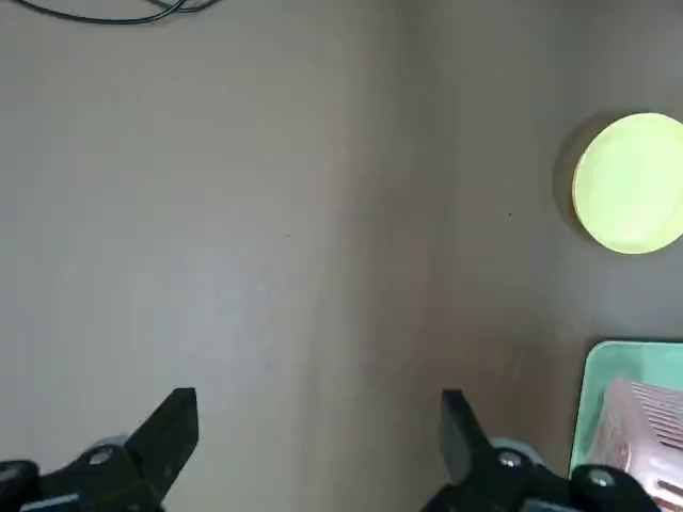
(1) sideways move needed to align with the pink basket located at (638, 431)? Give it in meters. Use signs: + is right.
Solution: +0.310
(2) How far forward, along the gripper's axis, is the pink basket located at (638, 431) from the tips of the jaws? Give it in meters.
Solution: 0.257
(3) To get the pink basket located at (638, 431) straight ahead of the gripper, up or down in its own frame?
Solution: down
